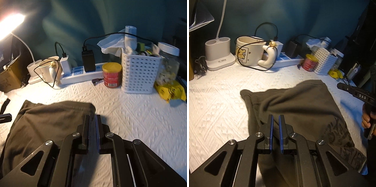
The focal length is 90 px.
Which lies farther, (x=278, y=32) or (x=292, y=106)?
(x=278, y=32)

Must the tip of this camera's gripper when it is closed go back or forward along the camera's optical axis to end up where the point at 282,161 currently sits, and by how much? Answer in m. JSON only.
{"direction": "back", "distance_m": 0.030}

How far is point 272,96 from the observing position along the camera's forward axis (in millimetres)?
186

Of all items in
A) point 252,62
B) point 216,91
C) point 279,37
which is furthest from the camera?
point 279,37

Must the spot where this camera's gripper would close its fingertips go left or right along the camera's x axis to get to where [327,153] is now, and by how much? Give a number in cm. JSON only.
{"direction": "right", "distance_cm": 4.5}

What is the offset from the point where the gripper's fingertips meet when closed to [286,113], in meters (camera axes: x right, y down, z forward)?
(0.018, 0.002, 0.049)

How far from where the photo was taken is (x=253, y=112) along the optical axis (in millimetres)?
157

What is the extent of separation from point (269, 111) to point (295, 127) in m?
0.059

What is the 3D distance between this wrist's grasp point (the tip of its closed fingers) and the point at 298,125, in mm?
60

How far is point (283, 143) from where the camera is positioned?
6.5 centimetres

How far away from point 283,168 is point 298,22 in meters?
0.404

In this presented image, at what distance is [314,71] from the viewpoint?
0.391m

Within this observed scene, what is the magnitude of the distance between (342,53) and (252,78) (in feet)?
1.487

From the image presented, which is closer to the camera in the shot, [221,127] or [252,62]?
[221,127]

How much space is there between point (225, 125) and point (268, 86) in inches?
5.69

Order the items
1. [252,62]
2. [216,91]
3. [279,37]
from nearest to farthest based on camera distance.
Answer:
[216,91] < [252,62] < [279,37]

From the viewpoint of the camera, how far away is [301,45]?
0.316 meters

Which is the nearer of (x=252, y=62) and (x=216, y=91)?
(x=216, y=91)

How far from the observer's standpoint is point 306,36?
0.302 metres

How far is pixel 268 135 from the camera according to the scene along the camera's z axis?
0.073 metres

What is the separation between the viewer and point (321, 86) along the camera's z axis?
0.257 m

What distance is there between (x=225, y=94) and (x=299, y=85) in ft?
0.597

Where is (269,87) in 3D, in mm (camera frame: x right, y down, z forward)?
(-35, -16, 233)

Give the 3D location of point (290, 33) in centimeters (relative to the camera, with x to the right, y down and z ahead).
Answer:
(3.4, -22.8, 28.0)

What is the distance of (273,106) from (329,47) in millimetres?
424

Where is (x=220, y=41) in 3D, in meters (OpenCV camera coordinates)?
(-0.191, -0.168, 0.193)

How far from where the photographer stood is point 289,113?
0.180 meters
